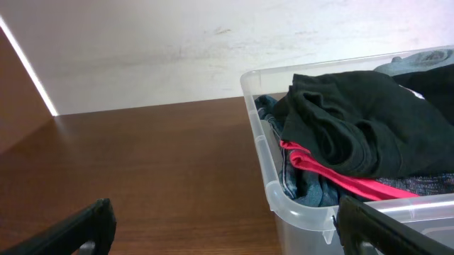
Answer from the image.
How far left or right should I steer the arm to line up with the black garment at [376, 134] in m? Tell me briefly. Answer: Just about 0.123 meters right.
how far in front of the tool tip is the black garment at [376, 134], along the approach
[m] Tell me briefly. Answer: Roughly 0.097 meters ahead of the tips.
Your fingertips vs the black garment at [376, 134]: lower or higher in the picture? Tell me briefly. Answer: The fingertips are lower in the picture.
